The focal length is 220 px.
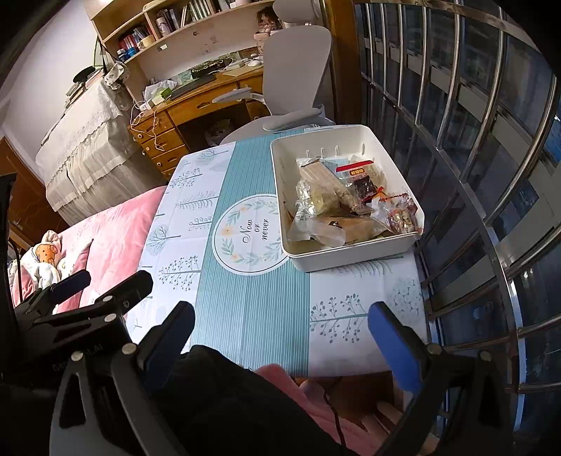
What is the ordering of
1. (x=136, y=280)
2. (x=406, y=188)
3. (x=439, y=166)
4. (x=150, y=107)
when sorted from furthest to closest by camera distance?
(x=150, y=107)
(x=439, y=166)
(x=406, y=188)
(x=136, y=280)

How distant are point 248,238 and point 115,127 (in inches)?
57.79

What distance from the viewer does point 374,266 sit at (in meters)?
0.36

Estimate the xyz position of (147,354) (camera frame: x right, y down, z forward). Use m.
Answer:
(-0.052, 0.044, 0.063)

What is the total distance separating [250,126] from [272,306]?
39.74 inches

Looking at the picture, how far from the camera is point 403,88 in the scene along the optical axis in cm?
44.8

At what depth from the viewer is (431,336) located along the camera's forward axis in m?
0.52

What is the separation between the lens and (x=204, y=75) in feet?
3.68

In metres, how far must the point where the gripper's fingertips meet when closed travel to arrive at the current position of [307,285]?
0.26

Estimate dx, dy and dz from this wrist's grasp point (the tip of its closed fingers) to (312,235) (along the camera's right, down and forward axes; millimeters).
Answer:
(52, -46, 233)

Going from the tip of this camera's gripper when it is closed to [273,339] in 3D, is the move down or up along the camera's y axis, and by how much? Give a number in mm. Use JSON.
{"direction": "down", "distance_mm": 130}

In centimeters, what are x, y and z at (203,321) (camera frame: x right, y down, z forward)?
(-15.2, 15.6, 38.0)

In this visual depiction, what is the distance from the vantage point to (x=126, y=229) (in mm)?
766

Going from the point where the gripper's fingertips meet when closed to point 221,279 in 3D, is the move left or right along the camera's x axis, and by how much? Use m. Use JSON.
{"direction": "left", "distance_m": 0.122}

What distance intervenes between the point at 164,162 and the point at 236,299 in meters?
1.44

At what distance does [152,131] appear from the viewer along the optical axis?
111.3 cm

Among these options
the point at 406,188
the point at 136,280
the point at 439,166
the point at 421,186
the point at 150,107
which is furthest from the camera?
the point at 150,107

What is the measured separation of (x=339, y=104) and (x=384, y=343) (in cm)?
114.4

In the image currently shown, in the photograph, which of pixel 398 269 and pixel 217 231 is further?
pixel 217 231

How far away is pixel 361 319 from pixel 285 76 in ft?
3.25

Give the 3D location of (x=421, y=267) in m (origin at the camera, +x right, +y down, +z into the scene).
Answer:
(0.493, 0.091, 0.639)

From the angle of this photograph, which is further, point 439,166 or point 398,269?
point 439,166

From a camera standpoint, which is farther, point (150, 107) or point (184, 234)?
point (150, 107)

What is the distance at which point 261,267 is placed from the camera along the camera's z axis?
0.41 meters

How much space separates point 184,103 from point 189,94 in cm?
6.6

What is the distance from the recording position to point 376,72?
569 mm

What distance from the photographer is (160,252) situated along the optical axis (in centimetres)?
49.2
